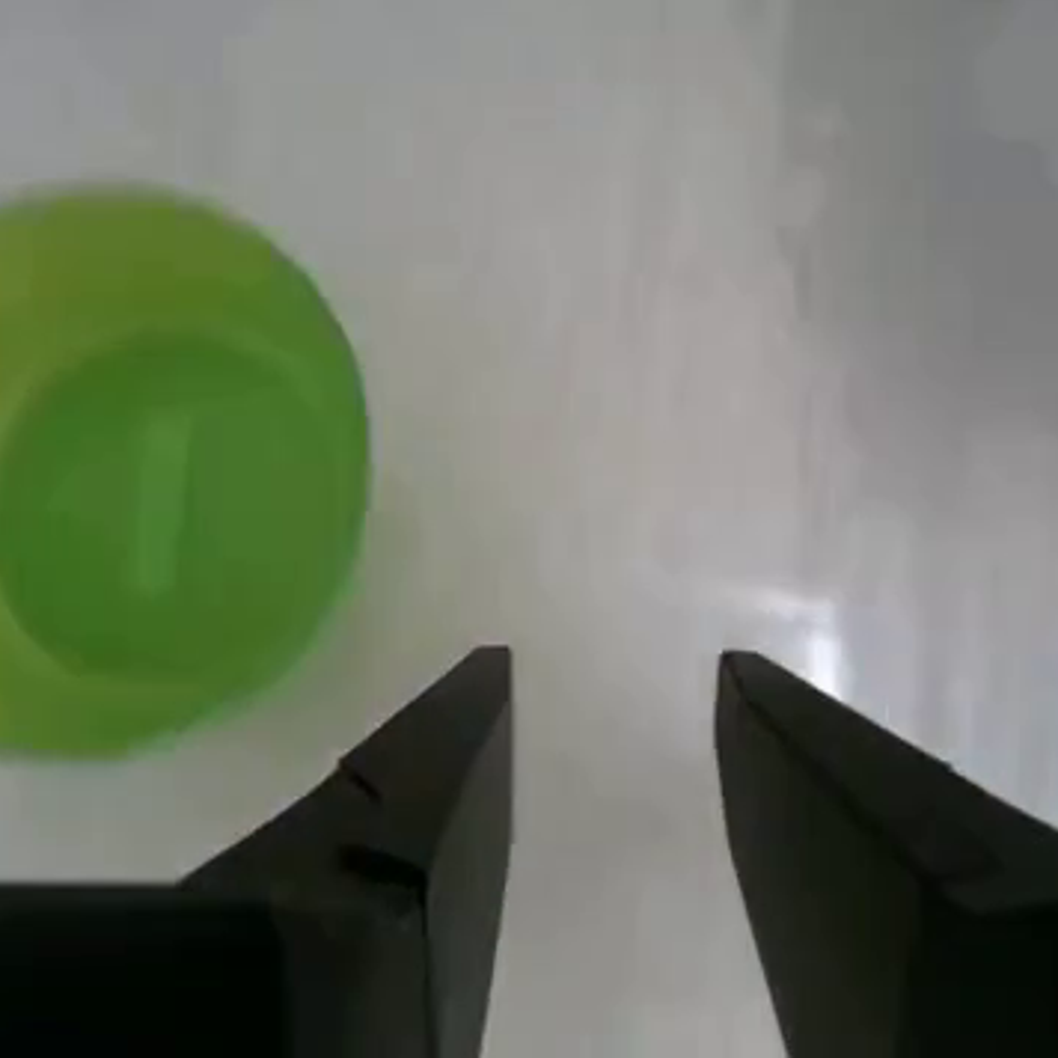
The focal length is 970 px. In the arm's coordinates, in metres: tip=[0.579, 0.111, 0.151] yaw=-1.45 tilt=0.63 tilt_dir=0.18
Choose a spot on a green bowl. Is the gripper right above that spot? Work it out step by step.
Green bowl: at (87, 509)
Going straight down, the gripper lands at: (572, 747)
Error right in the image ≈ -0.123 m
Error up in the image ≈ 0.057 m
Image right, in the arm's axes = (cos(yaw), sin(yaw)) = (cos(-1.45), sin(-1.45)) = (0.121, -0.993)
Image up, in the arm's axes = (-sin(yaw), cos(yaw)) = (0.993, 0.121)
Move = error right · image right + error up · image up = -0.123 · (0.121, -0.993) + 0.057 · (0.993, 0.121) = (0.042, 0.129) m
New position = tip + move = (0.579, 0.111) + (0.042, 0.129) = (0.621, 0.240) m
Length of the move = √(0.042² + 0.129²) = 0.136 m
Lined up (within 0.02 m)? 0.136 ≥ 0.02, so no
